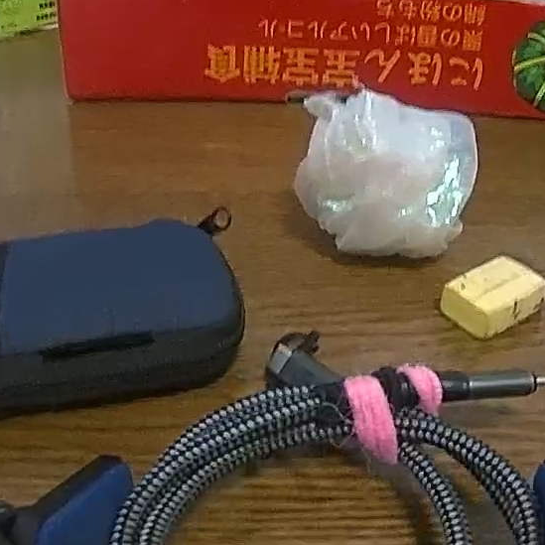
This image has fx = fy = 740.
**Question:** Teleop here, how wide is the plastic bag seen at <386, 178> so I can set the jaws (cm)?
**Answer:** 5.9 cm

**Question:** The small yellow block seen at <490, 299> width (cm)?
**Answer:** 2.3 cm

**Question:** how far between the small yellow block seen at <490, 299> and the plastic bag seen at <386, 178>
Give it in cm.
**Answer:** 5.1 cm

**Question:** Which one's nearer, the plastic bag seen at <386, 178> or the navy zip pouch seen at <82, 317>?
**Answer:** the navy zip pouch

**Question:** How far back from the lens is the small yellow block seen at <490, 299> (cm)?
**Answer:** 23.2 cm

